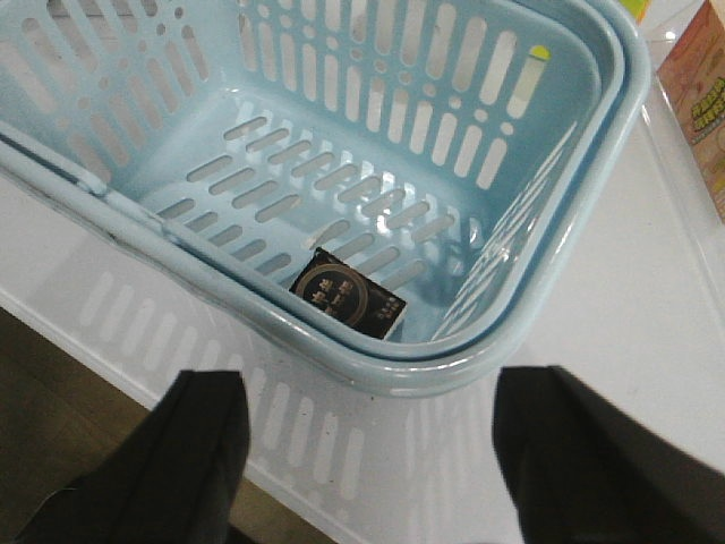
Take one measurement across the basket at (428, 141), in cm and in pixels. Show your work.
Physical size: about 22.1 cm
Edge pixels: (47, 197), (594, 197)
Size in pixels = 594 - 47 = 547 px
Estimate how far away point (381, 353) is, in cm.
19.8
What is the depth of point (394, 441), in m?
0.366
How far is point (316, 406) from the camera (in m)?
0.374
